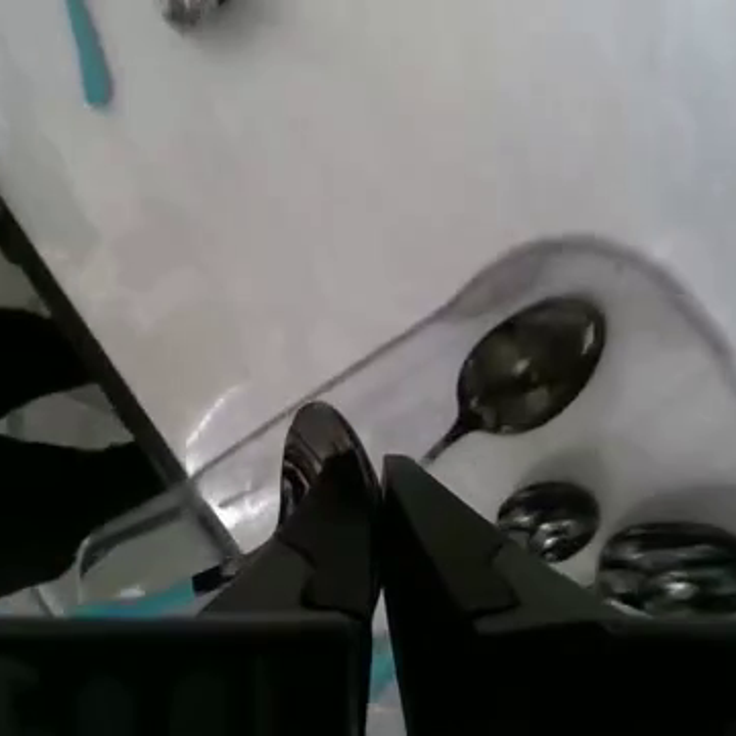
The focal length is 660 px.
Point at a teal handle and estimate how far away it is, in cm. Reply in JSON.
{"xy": [99, 88], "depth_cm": 35.3}
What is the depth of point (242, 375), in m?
0.345
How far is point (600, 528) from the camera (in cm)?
26.5
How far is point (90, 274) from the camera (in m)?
0.386
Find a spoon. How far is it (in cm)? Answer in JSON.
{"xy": [530, 364], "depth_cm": 26.4}
